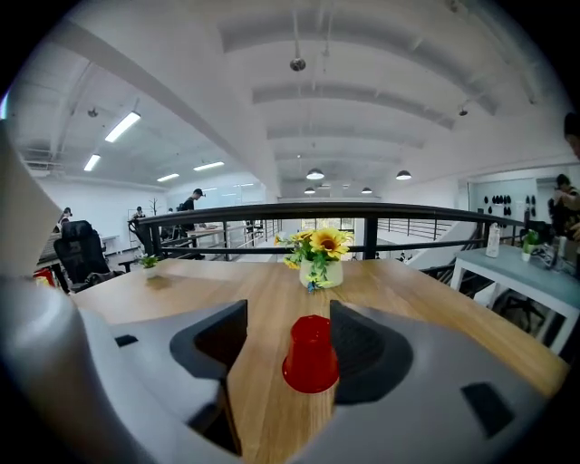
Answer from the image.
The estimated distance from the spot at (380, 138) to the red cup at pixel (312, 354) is 5.49 m.
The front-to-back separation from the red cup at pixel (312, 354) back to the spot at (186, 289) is 0.23 m.
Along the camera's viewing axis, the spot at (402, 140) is 3.17 m out.
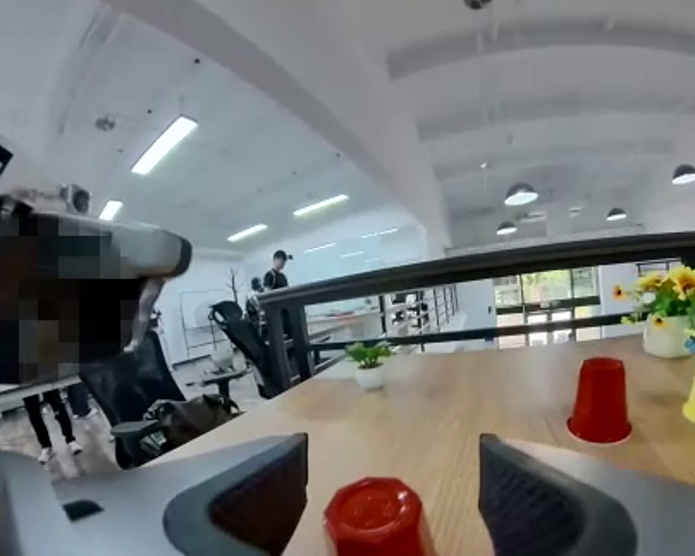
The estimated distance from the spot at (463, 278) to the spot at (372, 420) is 0.53 m.
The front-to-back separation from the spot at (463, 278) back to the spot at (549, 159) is 3.45 m.
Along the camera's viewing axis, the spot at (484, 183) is 5.38 m out.
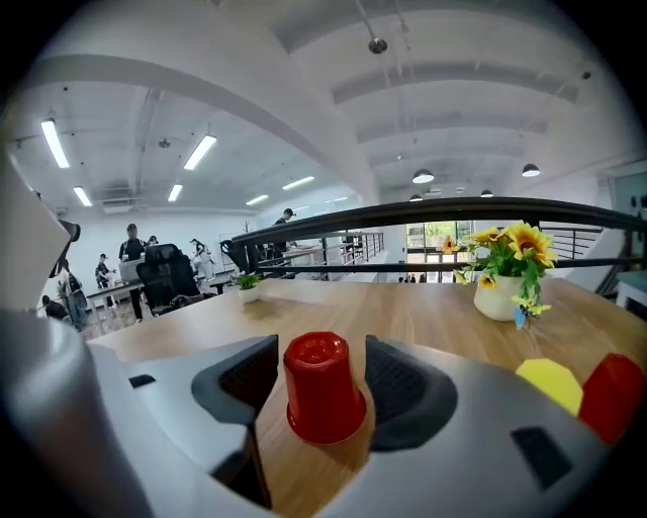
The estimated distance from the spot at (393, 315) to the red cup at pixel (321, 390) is 0.24 m.
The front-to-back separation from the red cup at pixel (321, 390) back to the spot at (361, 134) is 3.04 m.
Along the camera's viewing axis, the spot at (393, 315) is 0.27 m out.
